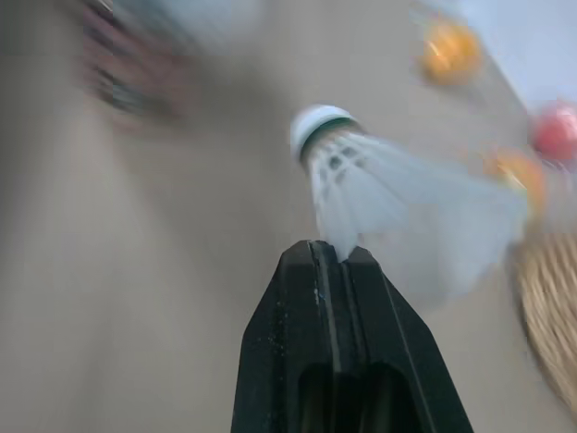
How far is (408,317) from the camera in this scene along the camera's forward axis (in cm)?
6.6

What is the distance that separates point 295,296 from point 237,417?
22mm

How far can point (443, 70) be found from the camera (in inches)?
17.19

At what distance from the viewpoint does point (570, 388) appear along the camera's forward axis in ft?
0.898

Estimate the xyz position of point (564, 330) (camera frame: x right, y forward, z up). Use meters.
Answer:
(0.223, 0.288, -0.092)

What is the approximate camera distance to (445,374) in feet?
0.192

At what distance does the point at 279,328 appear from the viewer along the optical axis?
0.063m

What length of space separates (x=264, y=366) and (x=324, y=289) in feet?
0.059

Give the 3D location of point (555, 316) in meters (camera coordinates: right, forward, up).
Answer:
(0.221, 0.296, -0.083)

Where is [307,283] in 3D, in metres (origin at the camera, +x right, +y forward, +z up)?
(0.004, 0.069, -0.013)

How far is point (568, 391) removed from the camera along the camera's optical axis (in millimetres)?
275

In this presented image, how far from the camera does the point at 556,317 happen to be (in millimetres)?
295

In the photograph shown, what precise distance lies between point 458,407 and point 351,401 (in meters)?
0.016

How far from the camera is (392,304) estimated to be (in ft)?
0.220

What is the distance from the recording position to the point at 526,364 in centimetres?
29.8
